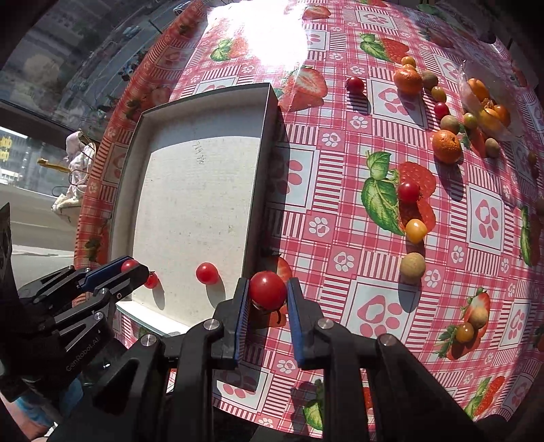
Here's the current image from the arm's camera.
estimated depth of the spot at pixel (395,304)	0.166 metres
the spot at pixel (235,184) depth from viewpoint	0.218 metres
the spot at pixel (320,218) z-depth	0.194 metres
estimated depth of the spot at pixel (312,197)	0.199 metres
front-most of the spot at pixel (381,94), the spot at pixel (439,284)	the spot at pixel (439,284)
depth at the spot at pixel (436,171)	0.162 metres
